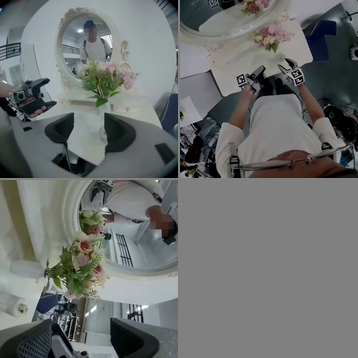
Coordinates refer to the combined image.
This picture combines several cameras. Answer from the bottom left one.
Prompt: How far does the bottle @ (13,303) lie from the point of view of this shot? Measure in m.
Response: 0.174 metres from the camera.

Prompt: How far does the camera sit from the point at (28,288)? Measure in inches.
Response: 14.0 inches.

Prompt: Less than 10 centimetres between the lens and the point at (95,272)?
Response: No

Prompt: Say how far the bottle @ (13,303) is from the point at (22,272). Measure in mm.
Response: I'd say 105 millimetres.

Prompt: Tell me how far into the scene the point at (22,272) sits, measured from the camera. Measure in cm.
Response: I'd estimate 23.7 centimetres.

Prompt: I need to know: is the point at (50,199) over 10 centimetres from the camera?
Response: Yes

